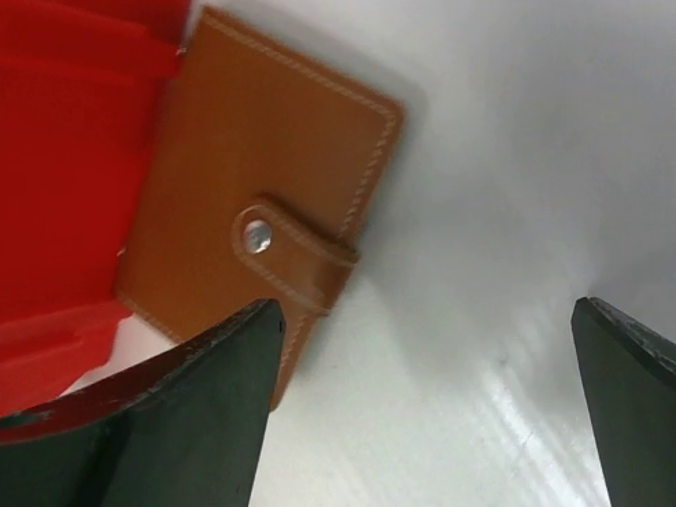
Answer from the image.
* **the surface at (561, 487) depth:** 6.1 inches
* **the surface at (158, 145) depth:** 8.0 inches
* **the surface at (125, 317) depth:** 9.2 inches
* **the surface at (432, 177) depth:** 6.5 inches
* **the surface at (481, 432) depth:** 6.6 inches
